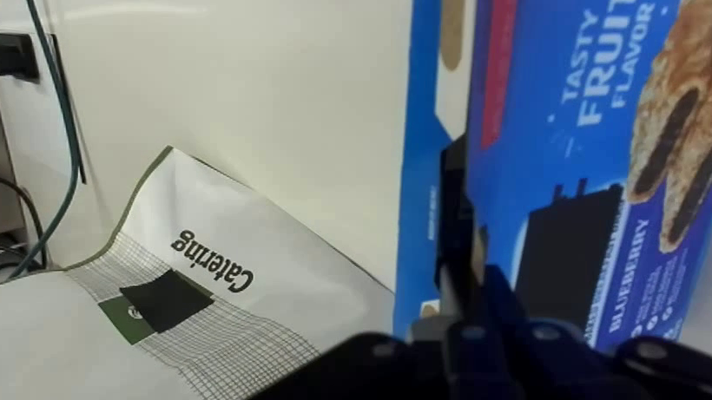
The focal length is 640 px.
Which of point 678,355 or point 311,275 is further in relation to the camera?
point 311,275

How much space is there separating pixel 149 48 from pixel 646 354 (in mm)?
630

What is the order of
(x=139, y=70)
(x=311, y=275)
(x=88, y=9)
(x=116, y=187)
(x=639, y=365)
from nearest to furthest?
(x=639, y=365) < (x=311, y=275) < (x=139, y=70) < (x=88, y=9) < (x=116, y=187)

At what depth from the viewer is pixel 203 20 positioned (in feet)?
1.860

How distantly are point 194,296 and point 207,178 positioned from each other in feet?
0.454

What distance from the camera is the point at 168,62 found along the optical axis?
2.090 feet

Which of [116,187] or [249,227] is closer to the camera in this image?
[249,227]

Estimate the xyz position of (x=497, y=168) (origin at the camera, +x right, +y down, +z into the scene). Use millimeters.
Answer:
(36, -8, 162)

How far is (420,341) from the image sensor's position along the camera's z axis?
0.134 meters

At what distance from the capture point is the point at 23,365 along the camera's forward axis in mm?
454

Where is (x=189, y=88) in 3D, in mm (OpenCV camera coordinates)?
(-159, -105, 616)

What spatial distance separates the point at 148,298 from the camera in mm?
519

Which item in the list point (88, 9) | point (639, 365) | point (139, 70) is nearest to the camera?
point (639, 365)

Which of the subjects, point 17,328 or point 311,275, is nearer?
point 311,275

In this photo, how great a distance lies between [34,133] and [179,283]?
667 mm

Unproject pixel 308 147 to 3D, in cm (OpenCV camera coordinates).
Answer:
(-3.6, -4.0, 49.3)

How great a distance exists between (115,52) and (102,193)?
0.776 ft

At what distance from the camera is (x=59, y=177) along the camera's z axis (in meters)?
1.003

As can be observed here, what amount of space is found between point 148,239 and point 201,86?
0.492 ft

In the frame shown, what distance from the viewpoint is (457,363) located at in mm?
115

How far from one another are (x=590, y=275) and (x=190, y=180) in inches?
18.31

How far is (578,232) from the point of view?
0.625ft

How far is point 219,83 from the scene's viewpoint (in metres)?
0.572
